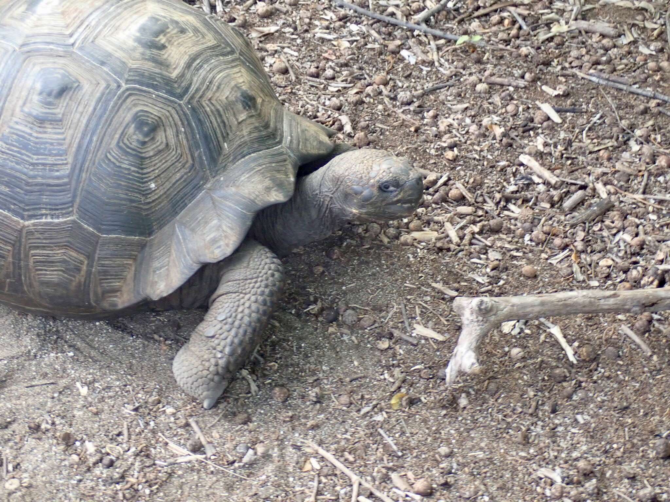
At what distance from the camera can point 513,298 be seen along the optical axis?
276cm

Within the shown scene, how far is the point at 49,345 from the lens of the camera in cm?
321

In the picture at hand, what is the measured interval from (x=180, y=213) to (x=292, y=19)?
95.1 inches

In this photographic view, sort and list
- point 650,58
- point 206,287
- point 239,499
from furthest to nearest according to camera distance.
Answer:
point 650,58
point 206,287
point 239,499

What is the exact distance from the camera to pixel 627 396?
9.81ft

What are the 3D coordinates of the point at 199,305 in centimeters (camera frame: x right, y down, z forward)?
(-65, 26, 333)

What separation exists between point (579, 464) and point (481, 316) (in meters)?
0.74

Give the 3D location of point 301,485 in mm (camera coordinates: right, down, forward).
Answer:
(-135, 933, 2742)

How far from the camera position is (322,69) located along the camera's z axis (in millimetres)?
4547

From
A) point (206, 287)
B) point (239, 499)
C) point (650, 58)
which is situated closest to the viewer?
point (239, 499)

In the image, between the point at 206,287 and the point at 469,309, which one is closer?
the point at 469,309

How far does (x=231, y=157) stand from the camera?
120 inches

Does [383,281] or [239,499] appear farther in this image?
[383,281]

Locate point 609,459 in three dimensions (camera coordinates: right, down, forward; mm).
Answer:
(1116, 849, 2803)

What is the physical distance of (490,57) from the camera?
4.62m

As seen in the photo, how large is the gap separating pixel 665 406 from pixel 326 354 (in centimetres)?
148

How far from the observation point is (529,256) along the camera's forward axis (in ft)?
11.9

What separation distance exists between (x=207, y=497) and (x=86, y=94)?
172 cm

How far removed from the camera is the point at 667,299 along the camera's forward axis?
111 inches

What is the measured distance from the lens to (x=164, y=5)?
130 inches

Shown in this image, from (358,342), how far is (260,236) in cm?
71

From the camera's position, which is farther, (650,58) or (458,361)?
(650,58)

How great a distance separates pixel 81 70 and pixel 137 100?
262 mm
